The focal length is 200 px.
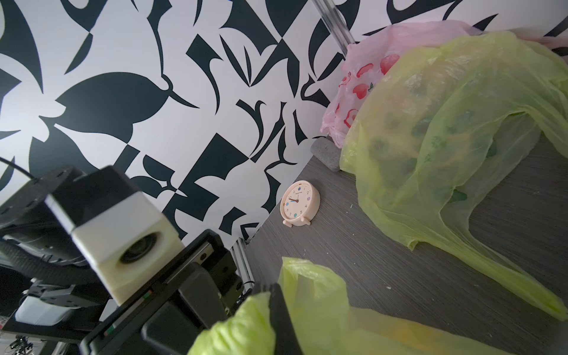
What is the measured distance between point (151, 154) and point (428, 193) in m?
0.660

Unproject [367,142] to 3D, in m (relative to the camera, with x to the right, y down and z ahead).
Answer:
(0.220, -0.081, 0.465)

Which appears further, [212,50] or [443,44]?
[212,50]

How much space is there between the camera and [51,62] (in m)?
0.430

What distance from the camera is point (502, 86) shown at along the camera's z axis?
0.329 meters

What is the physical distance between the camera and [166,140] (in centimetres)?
56.4

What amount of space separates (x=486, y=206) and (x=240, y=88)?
592 millimetres

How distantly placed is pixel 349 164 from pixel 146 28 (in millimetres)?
570

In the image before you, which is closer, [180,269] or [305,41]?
[180,269]

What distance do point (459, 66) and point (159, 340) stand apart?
56.5 cm

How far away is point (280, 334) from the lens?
6.3 cm

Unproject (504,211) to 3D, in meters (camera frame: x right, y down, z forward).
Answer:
(0.337, 0.043, 0.289)

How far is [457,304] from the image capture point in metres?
0.279

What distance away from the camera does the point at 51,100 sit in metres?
0.449

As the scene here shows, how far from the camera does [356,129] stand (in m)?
0.480

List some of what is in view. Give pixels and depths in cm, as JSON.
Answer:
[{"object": "clock", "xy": [296, 201], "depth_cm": 58.2}]

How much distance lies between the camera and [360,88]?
1.833 ft

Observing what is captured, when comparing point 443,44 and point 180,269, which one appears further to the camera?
point 443,44
